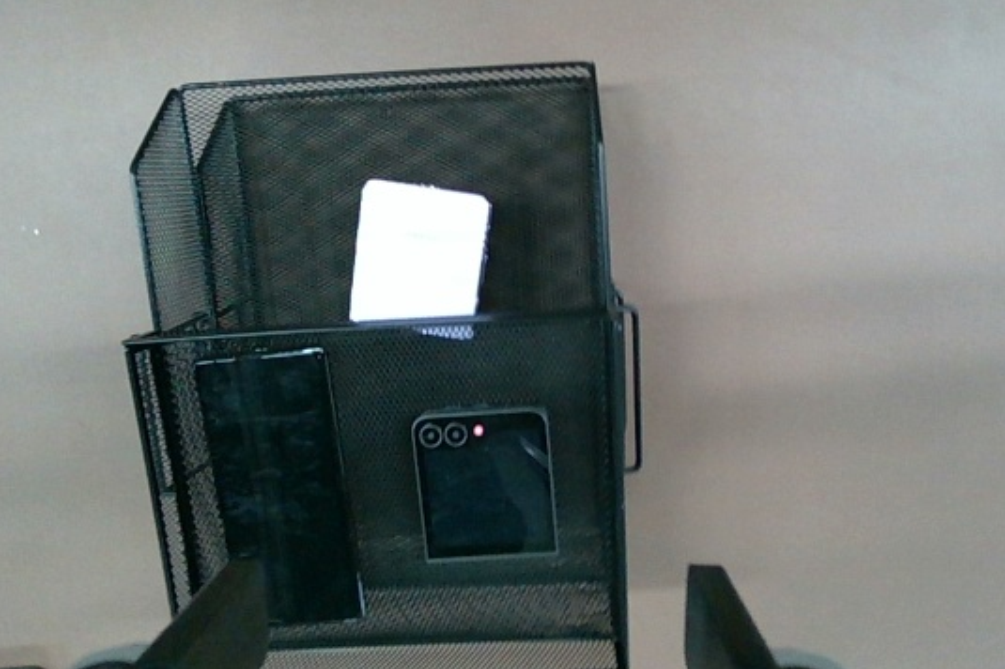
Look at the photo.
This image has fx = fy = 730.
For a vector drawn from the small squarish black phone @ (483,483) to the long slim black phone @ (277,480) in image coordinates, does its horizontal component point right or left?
left
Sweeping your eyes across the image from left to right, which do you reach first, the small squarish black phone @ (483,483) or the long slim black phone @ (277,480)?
the long slim black phone
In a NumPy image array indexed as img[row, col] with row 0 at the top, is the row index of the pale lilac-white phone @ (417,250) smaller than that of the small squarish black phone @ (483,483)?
yes
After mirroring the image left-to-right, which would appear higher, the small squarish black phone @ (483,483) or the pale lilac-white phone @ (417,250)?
the pale lilac-white phone
